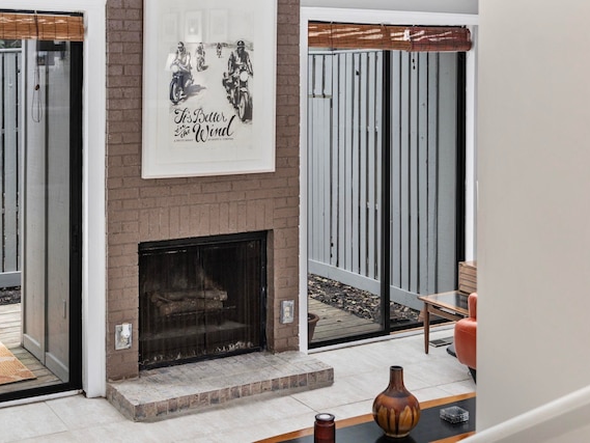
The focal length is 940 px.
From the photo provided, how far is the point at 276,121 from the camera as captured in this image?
6195mm

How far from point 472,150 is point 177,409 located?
10.6 feet

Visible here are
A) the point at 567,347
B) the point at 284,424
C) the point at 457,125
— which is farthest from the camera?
the point at 457,125

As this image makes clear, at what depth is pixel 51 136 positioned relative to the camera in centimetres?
572

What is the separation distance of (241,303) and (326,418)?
2.95m

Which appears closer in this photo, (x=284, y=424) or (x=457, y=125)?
(x=284, y=424)

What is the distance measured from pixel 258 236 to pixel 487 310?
3.35 metres

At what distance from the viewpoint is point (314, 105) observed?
21.9ft

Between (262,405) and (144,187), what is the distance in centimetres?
150

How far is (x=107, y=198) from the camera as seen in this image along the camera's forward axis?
563cm

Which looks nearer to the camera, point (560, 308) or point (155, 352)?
point (560, 308)

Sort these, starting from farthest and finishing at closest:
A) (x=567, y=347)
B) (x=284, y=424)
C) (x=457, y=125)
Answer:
(x=457, y=125) > (x=284, y=424) > (x=567, y=347)

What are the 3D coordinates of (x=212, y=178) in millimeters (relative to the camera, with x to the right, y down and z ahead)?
(-525, -269, 5953)

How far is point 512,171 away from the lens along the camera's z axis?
288 centimetres

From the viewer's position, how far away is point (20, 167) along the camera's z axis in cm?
567

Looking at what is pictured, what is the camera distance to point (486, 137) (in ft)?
9.78

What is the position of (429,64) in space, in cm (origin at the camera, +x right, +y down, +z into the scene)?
(103, -120, 719)

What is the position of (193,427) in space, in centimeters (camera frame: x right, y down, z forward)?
(-57, 116, 530)

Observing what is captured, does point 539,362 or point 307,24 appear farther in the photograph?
point 307,24

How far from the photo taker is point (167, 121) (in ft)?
18.8

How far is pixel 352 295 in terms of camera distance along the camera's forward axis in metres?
7.03

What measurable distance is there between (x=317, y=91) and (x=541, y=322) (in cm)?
409

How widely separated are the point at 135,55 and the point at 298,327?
84.5 inches
